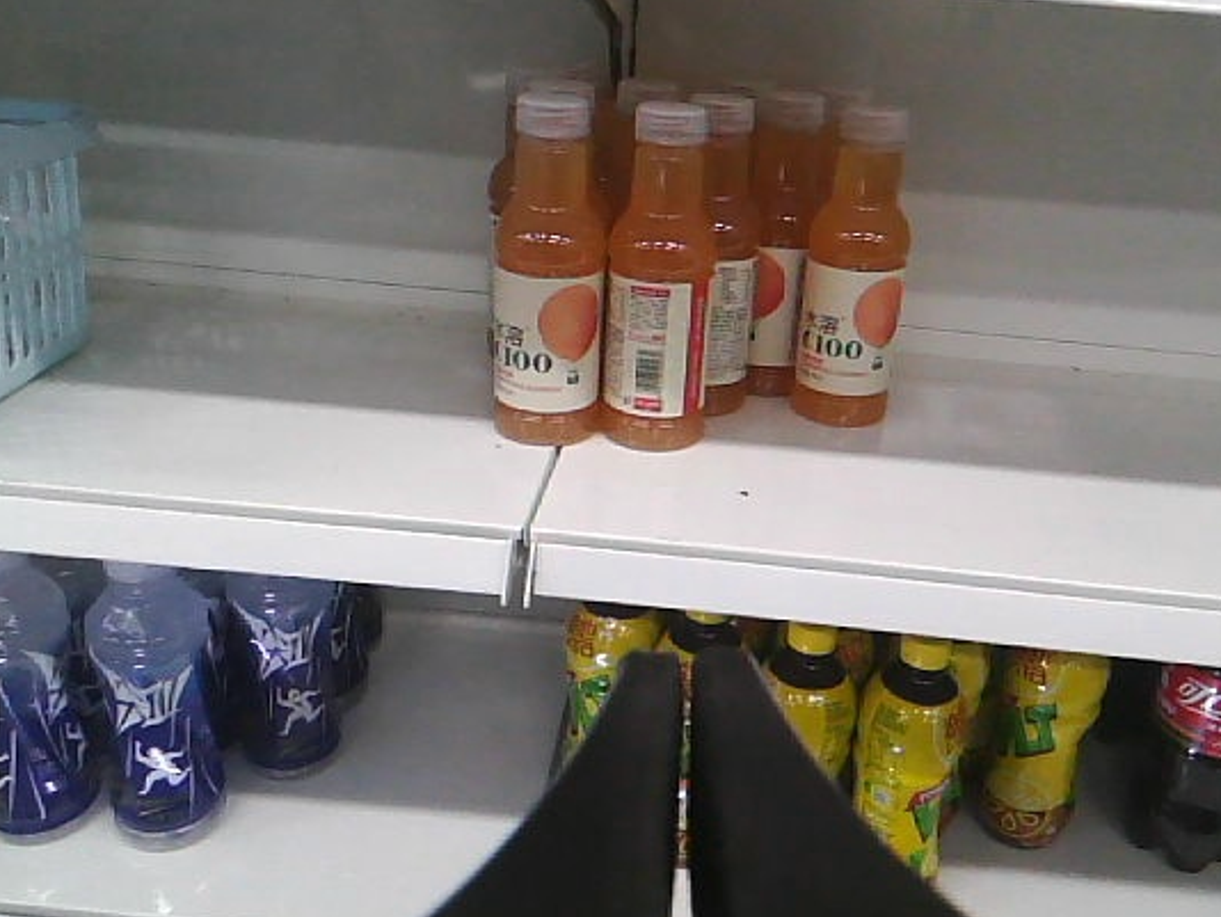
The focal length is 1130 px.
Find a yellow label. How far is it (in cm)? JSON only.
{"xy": [906, 748], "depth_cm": 69.4}
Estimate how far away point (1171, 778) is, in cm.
78.8
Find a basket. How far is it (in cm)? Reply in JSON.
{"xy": [17, 202], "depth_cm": 65.3}
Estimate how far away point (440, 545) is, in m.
0.583
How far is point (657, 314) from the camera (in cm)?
64.5
